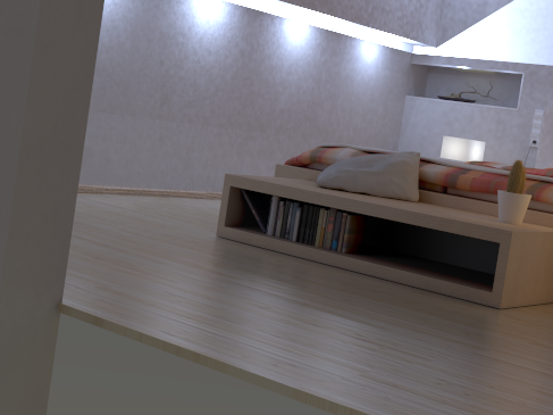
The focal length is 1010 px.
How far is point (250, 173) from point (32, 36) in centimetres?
445

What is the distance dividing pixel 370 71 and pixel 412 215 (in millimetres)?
3989

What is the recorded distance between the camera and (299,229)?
461cm

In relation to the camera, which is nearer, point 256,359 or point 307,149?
point 256,359

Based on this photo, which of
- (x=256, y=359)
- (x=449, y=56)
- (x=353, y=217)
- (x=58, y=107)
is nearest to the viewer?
(x=256, y=359)

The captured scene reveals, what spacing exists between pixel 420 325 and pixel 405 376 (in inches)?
29.5

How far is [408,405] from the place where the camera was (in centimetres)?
231

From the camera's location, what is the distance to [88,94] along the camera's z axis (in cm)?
279

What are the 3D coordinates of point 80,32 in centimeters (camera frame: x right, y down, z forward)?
(-54, -48, 273)

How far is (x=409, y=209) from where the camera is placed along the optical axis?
4.22 metres

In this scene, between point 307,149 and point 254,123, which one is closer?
point 254,123

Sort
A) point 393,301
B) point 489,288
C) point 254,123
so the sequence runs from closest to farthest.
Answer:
point 393,301, point 489,288, point 254,123

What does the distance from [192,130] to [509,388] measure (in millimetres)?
4167

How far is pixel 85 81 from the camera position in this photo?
2775 millimetres

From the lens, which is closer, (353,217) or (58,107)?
(58,107)

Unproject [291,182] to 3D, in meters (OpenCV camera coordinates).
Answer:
(0.07, -0.12, 4.87)

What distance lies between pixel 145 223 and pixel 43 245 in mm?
2160

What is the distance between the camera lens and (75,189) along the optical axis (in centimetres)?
281

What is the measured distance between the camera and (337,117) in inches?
305

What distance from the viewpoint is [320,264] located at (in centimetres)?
441

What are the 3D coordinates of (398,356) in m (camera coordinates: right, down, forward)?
(0.34, 0.41, 2.81)

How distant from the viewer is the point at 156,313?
2894 millimetres

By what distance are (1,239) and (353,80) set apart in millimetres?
5419
